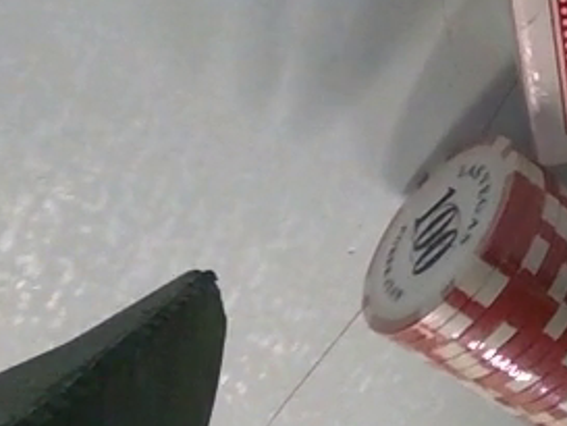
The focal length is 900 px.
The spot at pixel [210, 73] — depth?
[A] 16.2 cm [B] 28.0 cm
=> [A]
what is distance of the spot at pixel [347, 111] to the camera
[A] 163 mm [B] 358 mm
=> [A]
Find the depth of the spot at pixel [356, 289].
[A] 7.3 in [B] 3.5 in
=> [A]
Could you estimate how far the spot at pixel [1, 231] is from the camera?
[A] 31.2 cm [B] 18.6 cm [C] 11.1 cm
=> [B]
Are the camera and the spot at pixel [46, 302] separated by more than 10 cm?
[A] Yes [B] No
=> [A]
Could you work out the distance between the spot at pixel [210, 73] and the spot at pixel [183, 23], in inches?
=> 0.4 in
